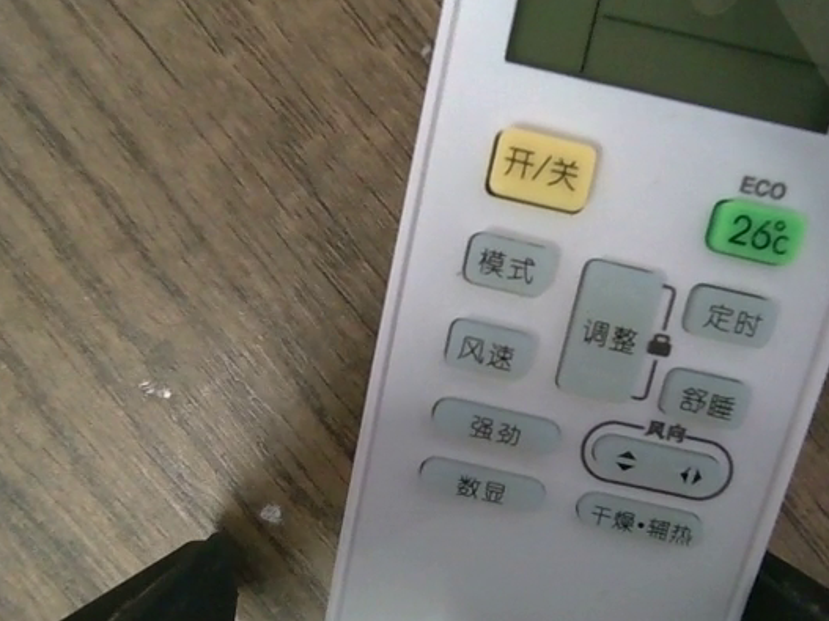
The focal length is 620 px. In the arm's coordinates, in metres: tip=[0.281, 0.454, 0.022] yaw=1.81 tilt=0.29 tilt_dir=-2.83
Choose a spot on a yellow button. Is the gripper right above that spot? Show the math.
Yellow button: at (537, 170)
Where the gripper would land: (483, 581)
Gap right in the picture ~ 0.007 m
Gap up in the picture ~ 0.059 m
Picture right, in the arm's axes = (cos(yaw), sin(yaw)) = (cos(1.81), sin(1.81)) = (-0.237, 0.972)
Picture up, in the arm's axes = (-sin(yaw), cos(yaw)) = (-0.972, -0.237)
Move = gap right * picture right + gap up * picture up = 0.007 * (-0.237, 0.972) + 0.059 * (-0.972, -0.237) = (-0.059, -0.007) m
Goal = tip + move = (0.281, 0.454) + (-0.059, -0.007) = (0.222, 0.447) m
Distance to move = sqrt((-0.059)**2 + (-0.007)**2) = 0.059 m
Lined up (within 0.02 m)? 0.059 >= 0.02, so no
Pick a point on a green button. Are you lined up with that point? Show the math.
Green button: at (747, 230)
Where the gripper would land: (483, 581)
Gap right in the picture ~ 0.031 m
Gap up in the picture ~ 0.052 m
Picture right, in the arm's axes = (cos(yaw), sin(yaw)) = (cos(1.81), sin(1.81)) = (-0.237, 0.972)
Picture up, in the arm's axes = (-sin(yaw), cos(yaw)) = (-0.972, -0.237)
Move = gap right * picture right + gap up * picture up = 0.031 * (-0.237, 0.972) + 0.052 * (-0.972, -0.237) = (-0.058, 0.018) m
Goal = tip + move = (0.281, 0.454) + (-0.058, 0.018) = (0.223, 0.472) m
Distance to move = sqrt((-0.058)**2 + 0.018**2) = 0.061 m
Lined up (within 0.02 m)? 0.061 >= 0.02, so no
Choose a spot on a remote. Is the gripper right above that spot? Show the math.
Remote: at (653, 172)
Where the gripper would land: (483, 581)
Gap right in the picture ~ 0.021 m
Gap up in the picture ~ 0.059 m
Picture right, in the arm's axes = (cos(yaw), sin(yaw)) = (cos(1.81), sin(1.81)) = (-0.237, 0.972)
Picture up, in the arm's axes = (-sin(yaw), cos(yaw)) = (-0.972, -0.237)
Move = gap right * picture right + gap up * picture up = 0.021 * (-0.237, 0.972) + 0.059 * (-0.972, -0.237) = (-0.062, 0.006) m
Goal = tip + move = (0.281, 0.454) + (-0.062, 0.006) = (0.219, 0.460) m
Distance to move = sqrt((-0.062)**2 + 0.006**2) = 0.062 m
Lined up (within 0.02 m)? 0.062 >= 0.02, so no
